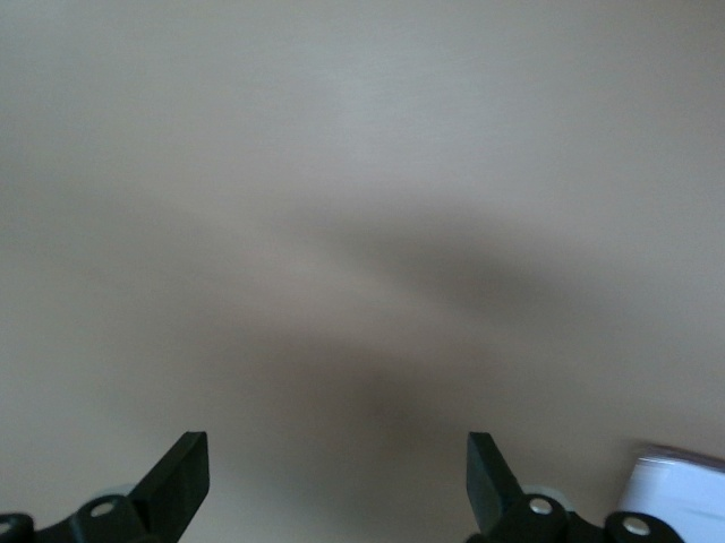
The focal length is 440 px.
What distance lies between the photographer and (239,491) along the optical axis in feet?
1.078

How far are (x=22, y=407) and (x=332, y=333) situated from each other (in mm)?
262

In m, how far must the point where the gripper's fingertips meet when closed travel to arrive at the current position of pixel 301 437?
0.158

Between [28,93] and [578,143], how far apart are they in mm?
340

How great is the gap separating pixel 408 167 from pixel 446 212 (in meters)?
0.034

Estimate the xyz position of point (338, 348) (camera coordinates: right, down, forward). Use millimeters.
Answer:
(-18, 48, 290)

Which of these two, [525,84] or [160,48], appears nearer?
[525,84]

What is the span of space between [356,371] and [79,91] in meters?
0.252

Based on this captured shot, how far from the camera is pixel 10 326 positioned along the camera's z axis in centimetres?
32.5

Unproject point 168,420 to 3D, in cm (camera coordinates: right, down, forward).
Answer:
(-14.7, 10.7, 32.4)

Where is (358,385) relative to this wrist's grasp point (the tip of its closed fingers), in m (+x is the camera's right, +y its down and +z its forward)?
(0.005, 0.010, 0.129)

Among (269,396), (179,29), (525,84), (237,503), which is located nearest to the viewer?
(525,84)

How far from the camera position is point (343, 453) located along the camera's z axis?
1.008ft

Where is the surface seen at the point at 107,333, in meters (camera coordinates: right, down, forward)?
(-0.187, 0.041, 0.314)

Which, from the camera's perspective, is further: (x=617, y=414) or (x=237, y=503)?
(x=237, y=503)

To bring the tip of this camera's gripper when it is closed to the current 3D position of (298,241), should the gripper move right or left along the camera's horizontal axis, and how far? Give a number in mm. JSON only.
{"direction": "left", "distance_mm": 32}

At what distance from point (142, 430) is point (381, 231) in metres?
0.237

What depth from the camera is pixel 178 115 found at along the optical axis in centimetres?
27.0

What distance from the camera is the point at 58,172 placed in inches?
11.45

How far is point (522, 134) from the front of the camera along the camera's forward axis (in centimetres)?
24.3

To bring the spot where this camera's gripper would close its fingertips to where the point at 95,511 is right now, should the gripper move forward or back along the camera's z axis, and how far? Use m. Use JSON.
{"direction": "back", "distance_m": 0.062}

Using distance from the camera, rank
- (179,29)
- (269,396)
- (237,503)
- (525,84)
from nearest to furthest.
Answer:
1. (525,84)
2. (179,29)
3. (269,396)
4. (237,503)

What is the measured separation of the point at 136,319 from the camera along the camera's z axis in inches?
12.11

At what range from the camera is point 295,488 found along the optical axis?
0.320 metres

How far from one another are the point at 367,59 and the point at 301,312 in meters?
0.158

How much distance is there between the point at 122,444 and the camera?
1.099 ft

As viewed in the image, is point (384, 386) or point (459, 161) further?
point (384, 386)
